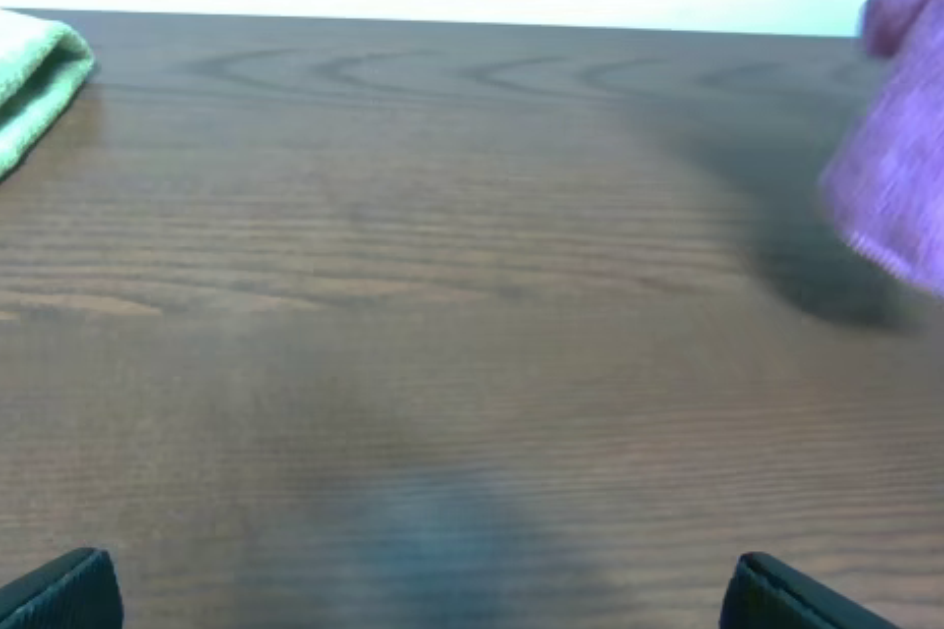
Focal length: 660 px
Along the hand's own axes, what displacement gets it to the purple cloth located at (942, 178)? Answer in a sentence.

Head 0.204 m right, 0.022 m up and 0.186 m forward.

